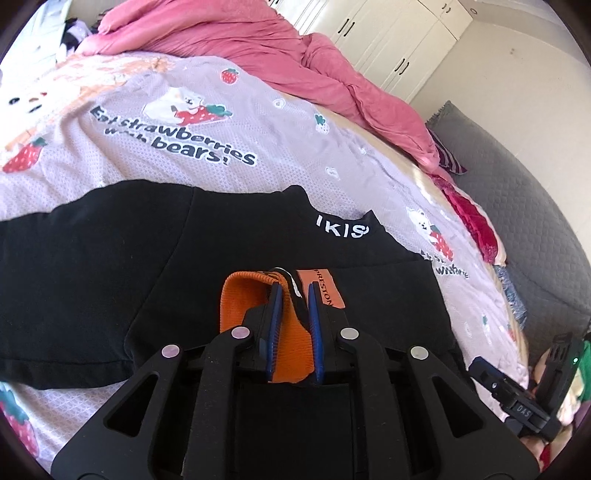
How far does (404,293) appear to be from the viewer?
27.2 cm

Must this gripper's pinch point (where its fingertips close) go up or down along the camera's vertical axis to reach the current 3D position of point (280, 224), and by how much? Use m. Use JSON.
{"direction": "up", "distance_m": 0.046}

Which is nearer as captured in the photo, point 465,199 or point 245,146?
point 245,146

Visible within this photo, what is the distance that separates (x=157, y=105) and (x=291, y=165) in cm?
24.1

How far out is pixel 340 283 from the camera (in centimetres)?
22.9

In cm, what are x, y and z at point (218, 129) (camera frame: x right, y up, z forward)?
(-11.3, 15.6, 29.5)

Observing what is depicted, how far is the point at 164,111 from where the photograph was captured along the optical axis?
10.39 inches

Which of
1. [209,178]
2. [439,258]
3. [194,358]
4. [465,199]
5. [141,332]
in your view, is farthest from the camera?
[465,199]

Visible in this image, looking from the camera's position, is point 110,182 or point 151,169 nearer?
point 110,182

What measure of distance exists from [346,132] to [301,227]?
1.555 feet

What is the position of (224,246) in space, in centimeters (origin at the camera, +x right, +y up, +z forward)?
(-5.9, -0.9, 18.3)

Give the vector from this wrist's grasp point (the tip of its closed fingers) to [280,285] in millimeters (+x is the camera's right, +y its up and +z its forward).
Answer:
(-7, 10, -19)

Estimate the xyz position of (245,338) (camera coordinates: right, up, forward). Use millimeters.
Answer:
(-17, -36, 73)

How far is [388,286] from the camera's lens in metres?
0.265

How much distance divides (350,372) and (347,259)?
0.672ft

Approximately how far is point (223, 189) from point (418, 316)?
292mm

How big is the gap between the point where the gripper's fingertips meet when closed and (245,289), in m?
0.030

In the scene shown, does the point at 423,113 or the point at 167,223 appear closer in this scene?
the point at 167,223

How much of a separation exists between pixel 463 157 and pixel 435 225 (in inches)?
52.95

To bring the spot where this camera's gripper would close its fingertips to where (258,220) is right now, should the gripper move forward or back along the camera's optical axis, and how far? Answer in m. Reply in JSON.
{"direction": "forward", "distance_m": 0.093}

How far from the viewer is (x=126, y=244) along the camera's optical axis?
0.130 meters

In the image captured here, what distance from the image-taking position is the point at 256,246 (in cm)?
20.3

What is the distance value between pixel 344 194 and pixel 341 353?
32.3cm

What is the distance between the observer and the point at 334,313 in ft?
0.299

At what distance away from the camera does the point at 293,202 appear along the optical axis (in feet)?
0.856

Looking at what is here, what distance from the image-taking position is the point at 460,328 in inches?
12.10

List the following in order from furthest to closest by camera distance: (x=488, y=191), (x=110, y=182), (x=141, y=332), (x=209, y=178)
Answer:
(x=488, y=191)
(x=209, y=178)
(x=110, y=182)
(x=141, y=332)
